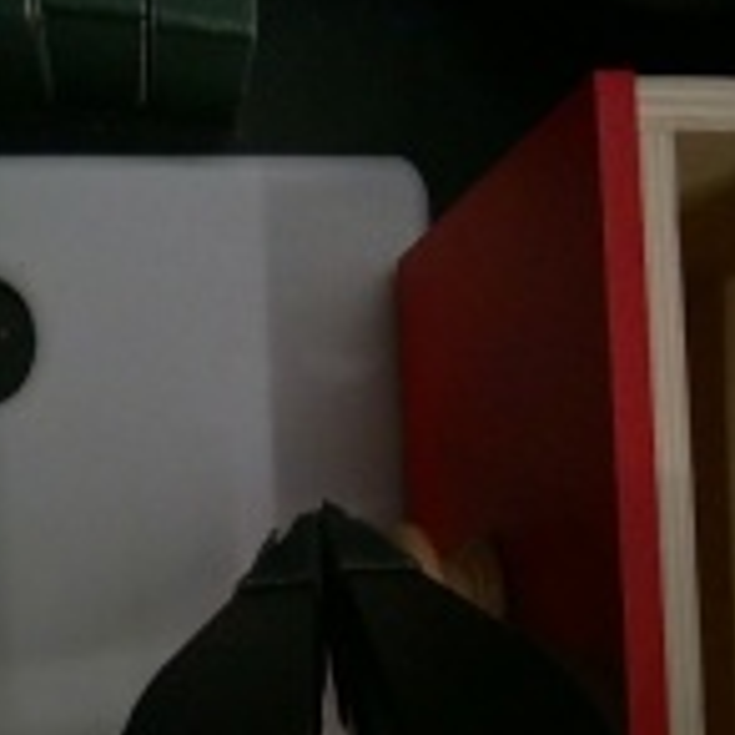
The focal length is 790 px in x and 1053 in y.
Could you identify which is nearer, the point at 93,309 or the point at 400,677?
the point at 400,677

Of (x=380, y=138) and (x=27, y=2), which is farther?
(x=380, y=138)

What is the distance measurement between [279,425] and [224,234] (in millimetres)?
39

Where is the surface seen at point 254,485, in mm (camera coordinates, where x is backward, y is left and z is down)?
(-194, 28, 22)

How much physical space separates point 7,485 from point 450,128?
137mm

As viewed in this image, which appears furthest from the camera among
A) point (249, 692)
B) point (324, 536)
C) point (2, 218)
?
point (2, 218)

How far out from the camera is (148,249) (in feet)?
0.635

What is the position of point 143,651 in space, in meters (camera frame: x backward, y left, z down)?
(-0.181, 0.054, 0.051)

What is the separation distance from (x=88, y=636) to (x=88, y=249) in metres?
0.070

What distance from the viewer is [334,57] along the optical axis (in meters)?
0.218

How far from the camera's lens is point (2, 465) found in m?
0.177

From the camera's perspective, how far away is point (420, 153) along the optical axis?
0.728 feet

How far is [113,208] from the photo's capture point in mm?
192

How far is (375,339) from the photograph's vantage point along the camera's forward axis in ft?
0.683

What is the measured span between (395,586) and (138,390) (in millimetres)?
102

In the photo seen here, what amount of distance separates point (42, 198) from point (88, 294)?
0.067 feet

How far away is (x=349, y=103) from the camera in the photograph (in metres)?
0.218

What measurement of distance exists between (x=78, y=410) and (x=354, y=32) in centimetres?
10.7

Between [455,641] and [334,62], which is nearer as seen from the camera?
[455,641]

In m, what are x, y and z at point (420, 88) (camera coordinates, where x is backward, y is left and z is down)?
(-0.225, -0.014, -0.057)

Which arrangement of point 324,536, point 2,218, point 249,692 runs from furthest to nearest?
point 2,218 > point 324,536 > point 249,692

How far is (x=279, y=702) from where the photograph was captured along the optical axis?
0.082m

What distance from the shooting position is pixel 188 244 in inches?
7.75
